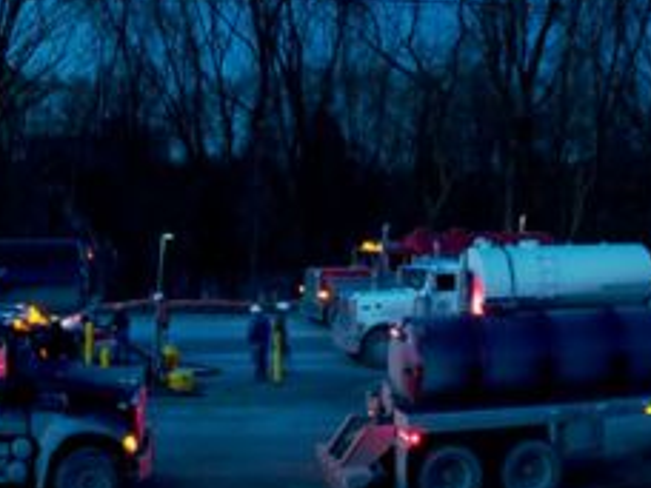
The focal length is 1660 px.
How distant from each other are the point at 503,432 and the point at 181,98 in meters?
42.4

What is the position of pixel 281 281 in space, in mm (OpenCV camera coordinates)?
(-1648, 1332, 59522)

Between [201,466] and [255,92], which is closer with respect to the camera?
[201,466]

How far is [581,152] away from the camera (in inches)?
2546

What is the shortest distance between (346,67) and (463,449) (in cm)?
4359

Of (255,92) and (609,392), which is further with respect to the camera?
(255,92)

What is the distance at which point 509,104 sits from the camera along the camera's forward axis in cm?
5914

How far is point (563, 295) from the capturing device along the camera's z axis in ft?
108

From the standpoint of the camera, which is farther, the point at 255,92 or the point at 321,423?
the point at 255,92

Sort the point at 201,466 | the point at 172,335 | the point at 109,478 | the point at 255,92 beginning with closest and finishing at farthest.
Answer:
the point at 109,478 → the point at 201,466 → the point at 172,335 → the point at 255,92

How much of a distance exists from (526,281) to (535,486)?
506 inches

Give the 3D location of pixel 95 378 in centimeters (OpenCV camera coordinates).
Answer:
(-265, 154, 1889)

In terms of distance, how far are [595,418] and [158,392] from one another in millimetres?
10091

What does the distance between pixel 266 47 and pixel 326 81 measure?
8.66 ft

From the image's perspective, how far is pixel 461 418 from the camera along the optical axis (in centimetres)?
1906

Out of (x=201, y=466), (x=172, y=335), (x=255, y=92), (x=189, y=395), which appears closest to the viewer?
(x=201, y=466)

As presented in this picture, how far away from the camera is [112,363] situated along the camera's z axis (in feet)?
83.6

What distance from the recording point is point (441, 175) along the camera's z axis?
62951 millimetres

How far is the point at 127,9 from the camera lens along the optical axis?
58.7 m

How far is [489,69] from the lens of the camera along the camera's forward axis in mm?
59681

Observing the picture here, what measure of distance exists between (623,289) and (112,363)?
42.4ft

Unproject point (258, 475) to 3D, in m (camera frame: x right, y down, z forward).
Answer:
(-0.87, 2.95, 21.15)
